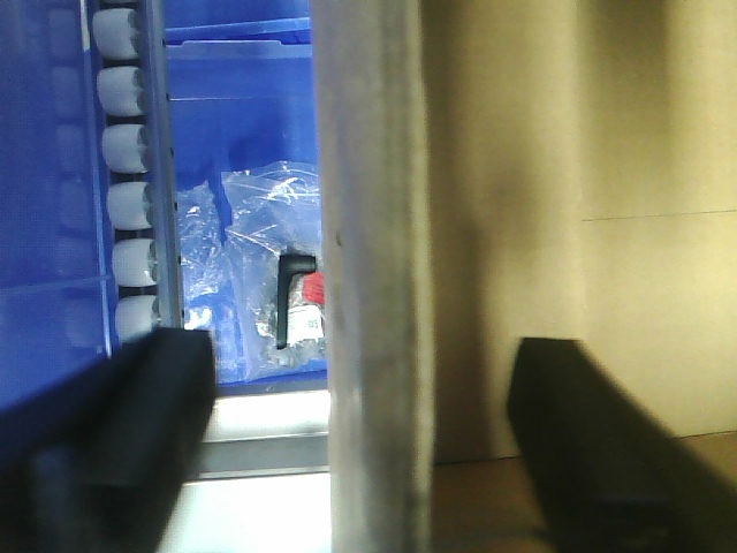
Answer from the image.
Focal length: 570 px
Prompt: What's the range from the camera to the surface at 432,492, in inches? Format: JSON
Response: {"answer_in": 9.8}

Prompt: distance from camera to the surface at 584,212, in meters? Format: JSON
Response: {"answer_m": 0.288}

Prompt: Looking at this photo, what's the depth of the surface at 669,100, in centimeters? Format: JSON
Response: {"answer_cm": 28.9}

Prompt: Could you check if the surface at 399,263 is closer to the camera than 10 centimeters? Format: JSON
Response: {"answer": true}

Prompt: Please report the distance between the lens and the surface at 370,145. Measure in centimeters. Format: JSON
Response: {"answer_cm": 6.4}

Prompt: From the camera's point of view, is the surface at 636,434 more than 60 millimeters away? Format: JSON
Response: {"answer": true}

